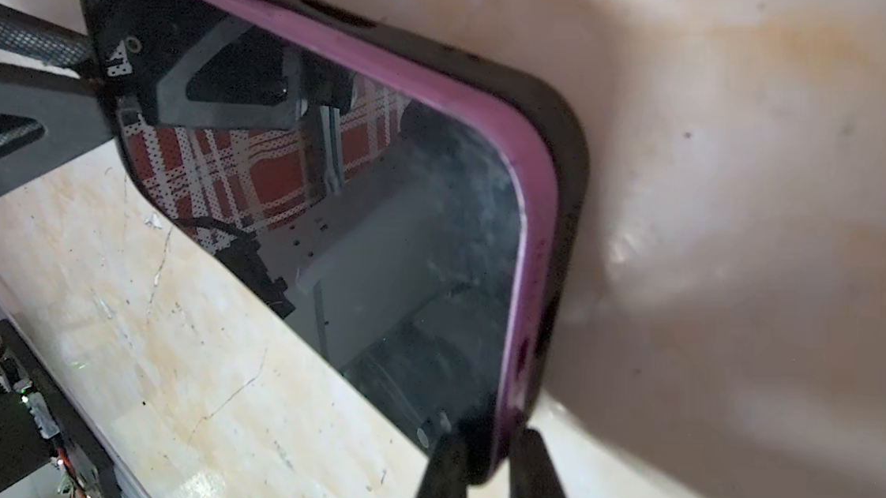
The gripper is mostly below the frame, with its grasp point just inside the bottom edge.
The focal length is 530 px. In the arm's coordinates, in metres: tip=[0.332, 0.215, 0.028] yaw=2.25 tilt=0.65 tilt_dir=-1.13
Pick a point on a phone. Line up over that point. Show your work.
Phone: pixel (369, 167)
Where the gripper would land: (483, 474)
Offset right in the image ~ -0.021 m
Offset up in the image ~ 0.050 m
Image right, in the arm's axes = (cos(yaw), sin(yaw)) = (cos(2.25), sin(2.25)) = (-0.628, 0.778)
Image up, in the arm's axes = (-sin(yaw), cos(yaw)) = (-0.778, -0.628)
Move = offset right * image right + offset up * image up = -0.021 * (-0.628, 0.778) + 0.050 * (-0.778, -0.628) = (-0.026, -0.048) m
New position = tip + move = (0.332, 0.215) + (-0.026, -0.048) = (0.306, 0.167) m
Length of the move = sqrt((-0.026)**2 + (-0.048)**2) = 0.055 m
Lined up to begin with (within 0.02 m)? 0.055 >= 0.02, so no
